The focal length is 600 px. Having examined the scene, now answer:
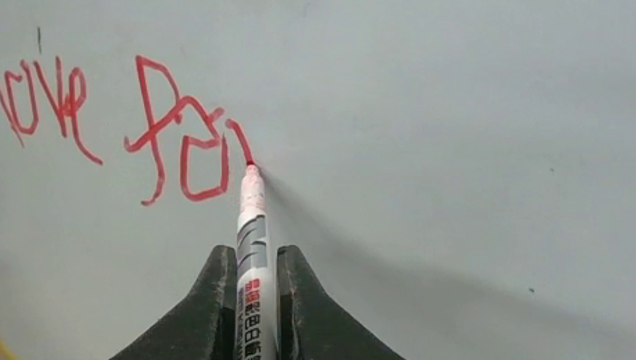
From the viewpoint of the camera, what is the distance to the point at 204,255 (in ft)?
0.797

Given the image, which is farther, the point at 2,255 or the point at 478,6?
the point at 2,255

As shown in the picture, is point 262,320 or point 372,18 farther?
point 372,18

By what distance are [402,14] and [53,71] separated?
0.486 ft

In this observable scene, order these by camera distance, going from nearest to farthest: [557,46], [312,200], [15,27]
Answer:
[557,46] → [312,200] → [15,27]

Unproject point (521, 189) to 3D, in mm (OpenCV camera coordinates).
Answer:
(56, 3, 173)

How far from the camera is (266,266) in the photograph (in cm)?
13.7

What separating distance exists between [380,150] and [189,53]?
7.4cm

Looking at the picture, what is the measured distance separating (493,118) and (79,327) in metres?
0.245

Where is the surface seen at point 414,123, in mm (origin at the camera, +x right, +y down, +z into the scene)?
(28, -16, 179)

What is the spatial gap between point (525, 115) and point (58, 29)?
0.172m

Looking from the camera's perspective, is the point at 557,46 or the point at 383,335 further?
the point at 383,335

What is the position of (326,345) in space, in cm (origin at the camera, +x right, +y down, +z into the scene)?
(0.1, 2.3, 8.5)

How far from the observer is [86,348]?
0.316m

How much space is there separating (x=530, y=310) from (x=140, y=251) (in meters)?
0.161

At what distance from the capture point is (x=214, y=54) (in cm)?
20.0

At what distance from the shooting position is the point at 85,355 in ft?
1.051

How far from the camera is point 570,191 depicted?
0.551 feet

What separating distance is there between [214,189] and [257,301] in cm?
11.0

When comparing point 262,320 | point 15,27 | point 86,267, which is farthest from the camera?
point 86,267

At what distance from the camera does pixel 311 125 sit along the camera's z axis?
0.195m

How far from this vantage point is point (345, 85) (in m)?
0.184

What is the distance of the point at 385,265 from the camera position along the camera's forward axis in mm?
205
